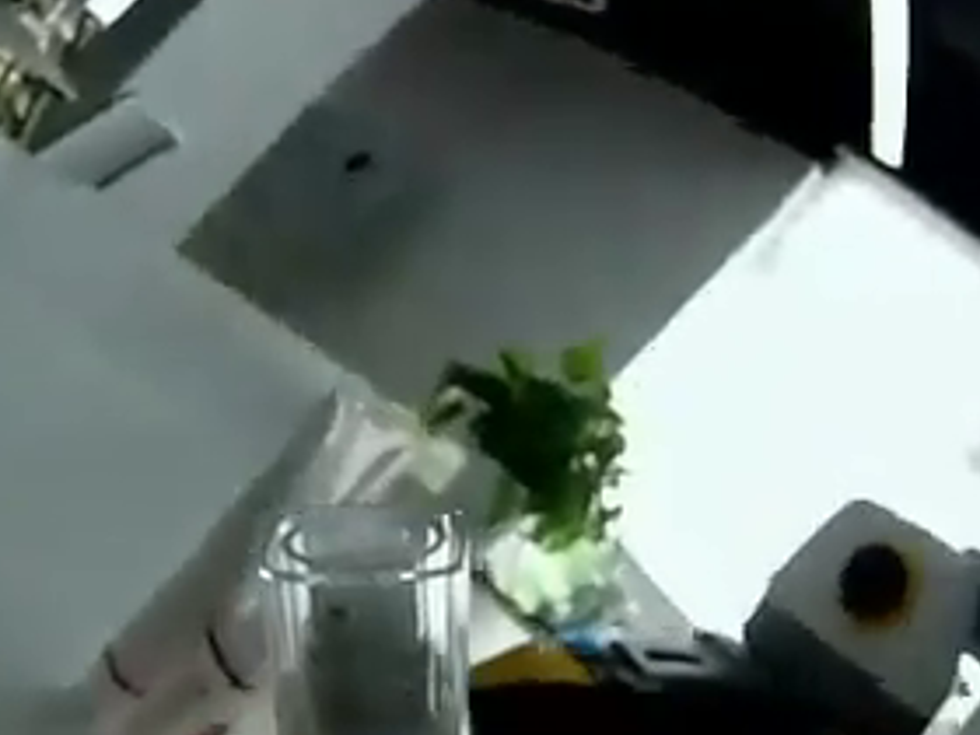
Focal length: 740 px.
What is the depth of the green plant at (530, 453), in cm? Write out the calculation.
True size ≈ 33.7 cm
Edges: (510, 350), (550, 549)
Size in the image = √((550 - 510)² + (549 - 350)²) = 203 px
Distance from the camera = focal length × true size / size in the image = 740 × 33.7 / 203 = 122.8 cm
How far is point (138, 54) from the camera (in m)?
2.445
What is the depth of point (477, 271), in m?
3.030
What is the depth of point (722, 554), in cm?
231.4
